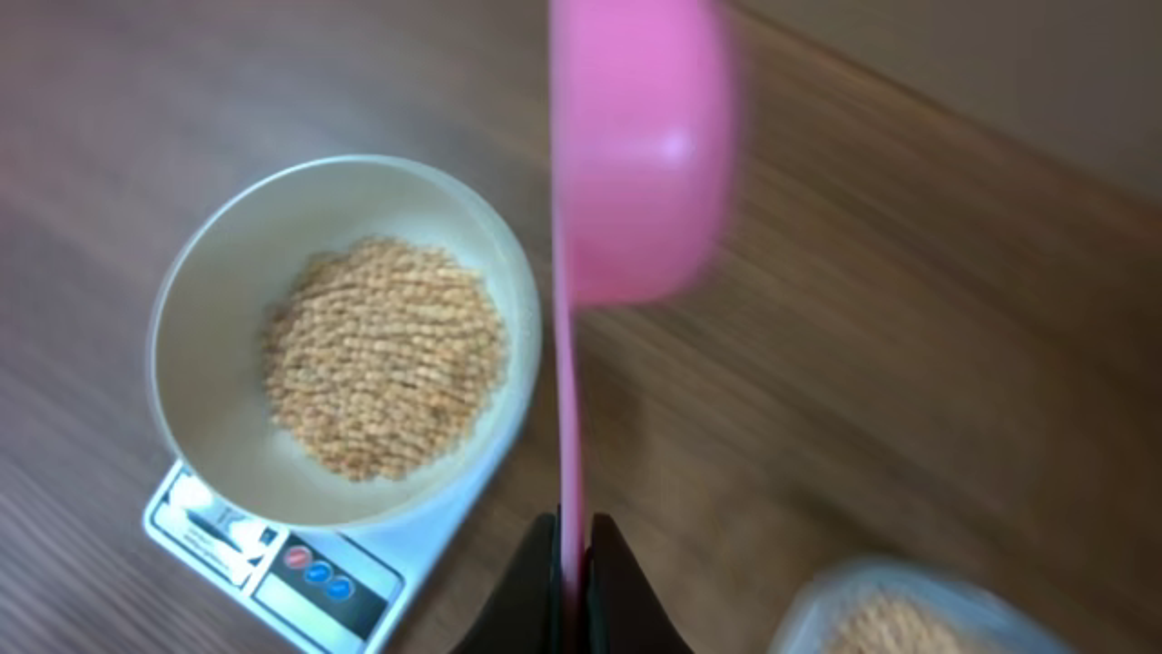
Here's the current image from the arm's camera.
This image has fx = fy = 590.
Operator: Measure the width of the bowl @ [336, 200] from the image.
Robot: About 170 millimeters across.
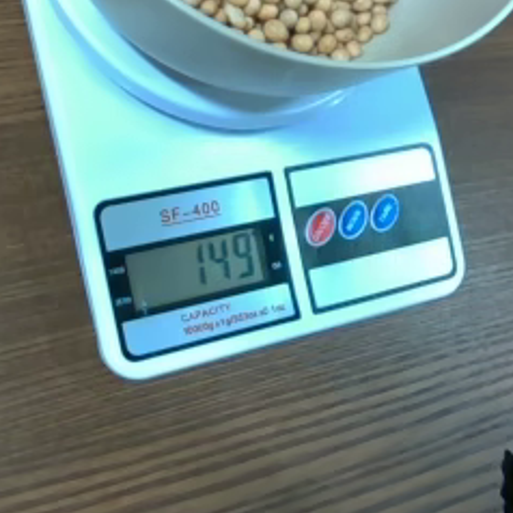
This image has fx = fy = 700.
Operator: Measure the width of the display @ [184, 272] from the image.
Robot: About 20 millimeters across.
